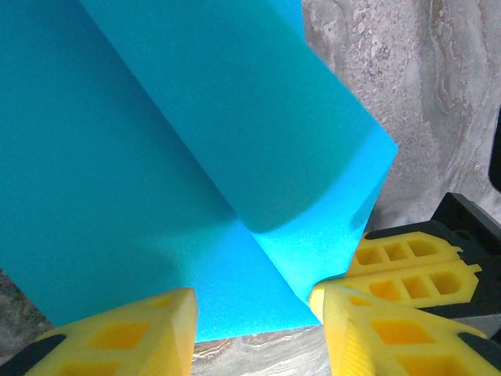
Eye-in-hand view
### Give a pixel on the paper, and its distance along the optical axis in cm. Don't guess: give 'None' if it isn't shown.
157,157, 8 cm

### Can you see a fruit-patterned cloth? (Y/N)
N

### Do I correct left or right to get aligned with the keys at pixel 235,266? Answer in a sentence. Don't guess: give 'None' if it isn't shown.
None

